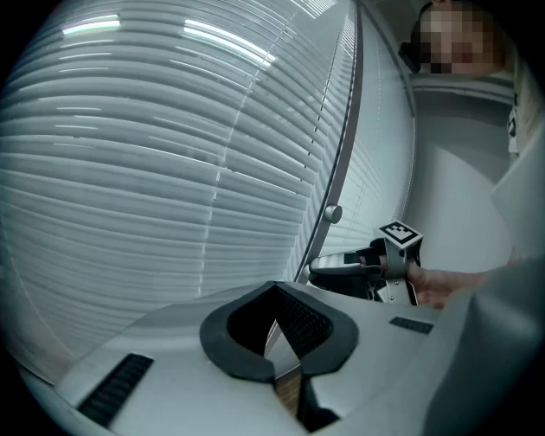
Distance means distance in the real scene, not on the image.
**how far the spot at pixel (259,187) from the spot at pixel (323,112)**
The straight-line distance between the spot at pixel (259,187) and the spot at pixel (323,112) is 18.3 cm.

**How far does the camera sit from the spot at pixel (251,218)?**
Along the camera's viewing axis, the spot at pixel (251,218) is 18.3 cm out.

**Could you check which is nearer to the camera, the spot at pixel (258,268) or the spot at pixel (259,187)?**
Comparing how far the spot at pixel (258,268) and the spot at pixel (259,187) are from the camera, the nearer is the spot at pixel (259,187).

**Next, the distance between the spot at pixel (258,268) and the spot at pixel (183,204).**
Going straight from the spot at pixel (258,268) to the spot at pixel (183,204) covers 15.3 cm.

**From the spot at pixel (207,110), how far is the spot at pixel (251,218)?**
The distance of the spot at pixel (207,110) from the spot at pixel (251,218) is about 14.7 cm.

